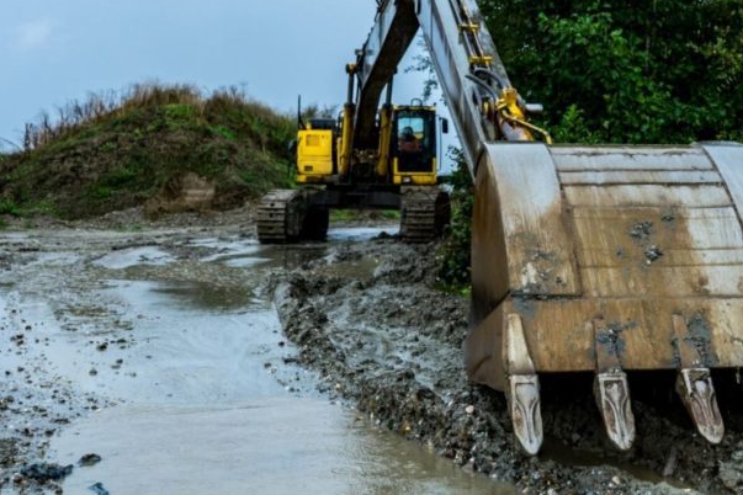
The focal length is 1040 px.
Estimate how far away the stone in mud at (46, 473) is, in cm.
415.6
